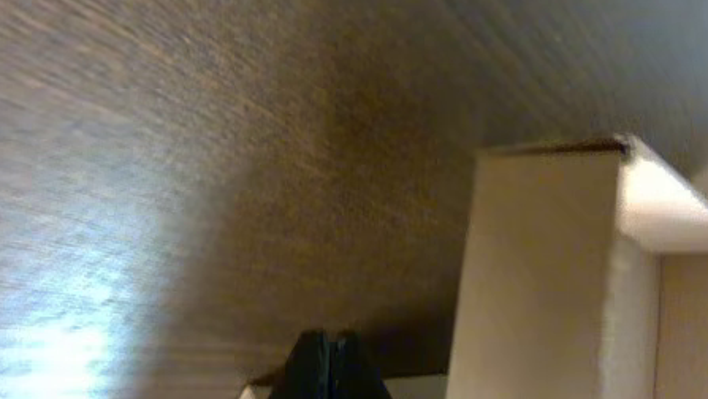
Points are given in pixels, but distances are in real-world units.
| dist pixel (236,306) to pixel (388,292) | 7.3 centimeters. |
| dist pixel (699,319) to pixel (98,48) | 29.4 centimeters. |
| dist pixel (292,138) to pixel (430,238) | 9.1 centimeters. |
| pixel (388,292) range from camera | 22.5 centimeters. |
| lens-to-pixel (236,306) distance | 17.8 centimeters. |
